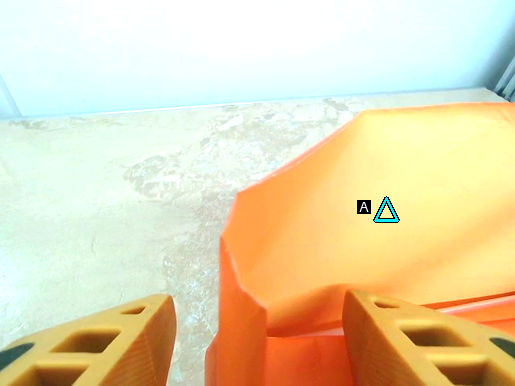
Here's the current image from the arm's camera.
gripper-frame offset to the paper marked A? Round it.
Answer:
4 centimetres to the right, 3 centimetres up and 1 centimetre forward.
